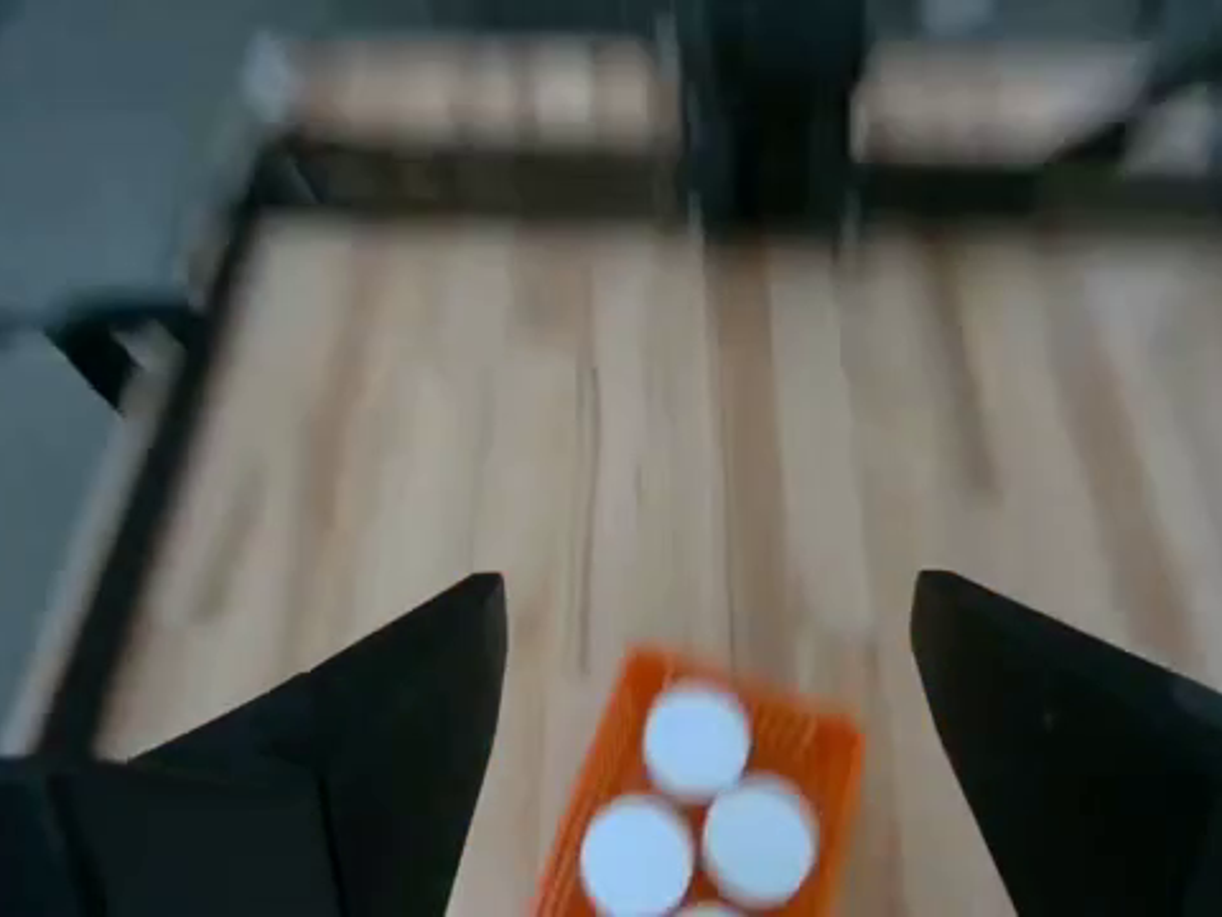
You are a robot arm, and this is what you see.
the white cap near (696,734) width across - 4.3 centimeters.
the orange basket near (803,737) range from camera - 36.5 centimeters.
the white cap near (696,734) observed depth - 34.0 centimeters.
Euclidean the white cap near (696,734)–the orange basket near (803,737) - 5.6 centimeters.
